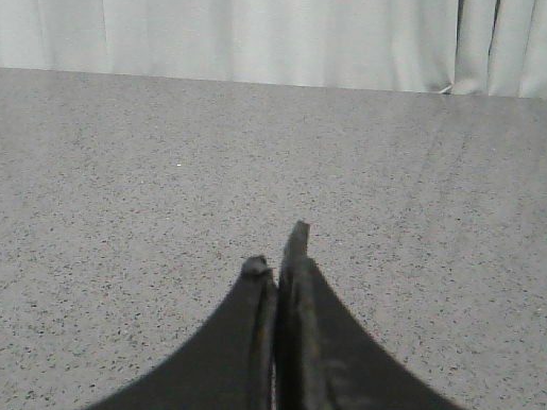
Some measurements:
<question>Tell me how far into the scene the spot at (x=440, y=276) sits, measured from the camera. Roughly is fine. Answer in a sentence.</question>
<answer>Seen from the camera, the spot at (x=440, y=276) lies at a depth of 424 millimetres.</answer>
<question>Tell me how far into the scene the spot at (x=335, y=345) sits, measured from the camera. Roughly is fine. Answer in a sentence.</question>
<answer>Seen from the camera, the spot at (x=335, y=345) lies at a depth of 84 millimetres.</answer>
<question>Tell me how far into the scene the spot at (x=305, y=250) sits, measured from the camera. Roughly is fine. Answer in a sentence.</question>
<answer>Seen from the camera, the spot at (x=305, y=250) lies at a depth of 136 millimetres.</answer>
<question>Tell me how far into the scene the spot at (x=443, y=73) sits, measured from the camera. Roughly is fine. Answer in a sentence.</question>
<answer>Seen from the camera, the spot at (x=443, y=73) lies at a depth of 794 millimetres.</answer>
<question>Tell me how far into the scene the spot at (x=461, y=40) sits, measured from the camera. Roughly is fine. Answer in a sentence.</question>
<answer>Seen from the camera, the spot at (x=461, y=40) lies at a depth of 764 millimetres.</answer>
<question>Tell me how far into the scene the spot at (x=115, y=397) sits, measured from the camera. Roughly is fine. Answer in a sentence.</question>
<answer>Seen from the camera, the spot at (x=115, y=397) lies at a depth of 67 millimetres.</answer>
<question>What's the distance from my viewpoint to the spot at (x=114, y=396)? Roughly is fine. Answer in a sentence.</question>
<answer>Measured from the camera, the spot at (x=114, y=396) is 67 millimetres away.</answer>
